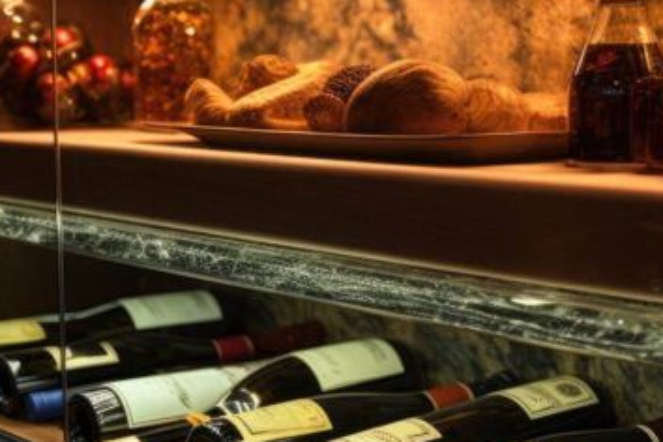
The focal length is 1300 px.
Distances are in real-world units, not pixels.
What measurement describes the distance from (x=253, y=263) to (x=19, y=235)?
381mm

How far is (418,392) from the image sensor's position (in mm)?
1288

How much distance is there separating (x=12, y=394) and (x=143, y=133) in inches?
13.6

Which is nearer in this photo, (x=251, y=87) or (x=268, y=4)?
(x=251, y=87)

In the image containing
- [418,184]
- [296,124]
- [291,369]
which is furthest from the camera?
[291,369]

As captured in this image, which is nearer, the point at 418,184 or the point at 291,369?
the point at 418,184

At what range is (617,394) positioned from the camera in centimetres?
120

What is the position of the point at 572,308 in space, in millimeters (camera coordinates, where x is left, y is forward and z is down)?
(-149, 805, 54)

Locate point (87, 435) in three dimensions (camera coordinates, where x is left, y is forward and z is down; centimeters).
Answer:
(24, 127, 21)

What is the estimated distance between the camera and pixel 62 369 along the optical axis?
1.25 metres

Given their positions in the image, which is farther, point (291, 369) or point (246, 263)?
point (291, 369)

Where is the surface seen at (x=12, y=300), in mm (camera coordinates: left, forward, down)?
(363, 1484, 90)

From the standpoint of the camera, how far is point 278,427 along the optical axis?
1151 millimetres

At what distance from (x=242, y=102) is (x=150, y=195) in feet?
0.38

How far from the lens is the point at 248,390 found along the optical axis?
127 centimetres

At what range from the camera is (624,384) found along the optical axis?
3.93 ft

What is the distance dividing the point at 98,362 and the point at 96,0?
38 centimetres

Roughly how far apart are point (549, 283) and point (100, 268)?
58 cm

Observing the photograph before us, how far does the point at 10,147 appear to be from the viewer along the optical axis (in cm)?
138

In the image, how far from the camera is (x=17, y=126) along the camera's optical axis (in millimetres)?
1484

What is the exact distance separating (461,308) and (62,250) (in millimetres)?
528

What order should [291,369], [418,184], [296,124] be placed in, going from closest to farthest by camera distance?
[418,184]
[296,124]
[291,369]

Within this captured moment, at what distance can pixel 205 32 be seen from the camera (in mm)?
1392
